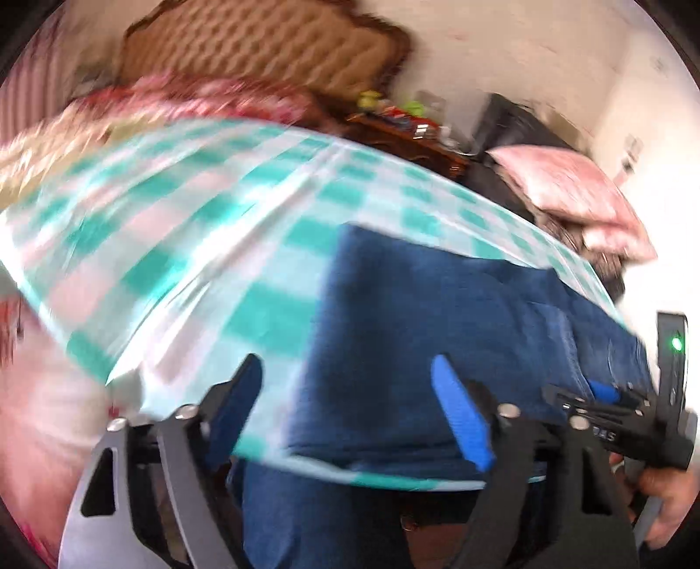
pixel of the checked cloth ... <176, 244>
nearer of the point at <388, 71> and the point at <202, 165> ... The point at <202, 165>.
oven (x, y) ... Can't see any oven.
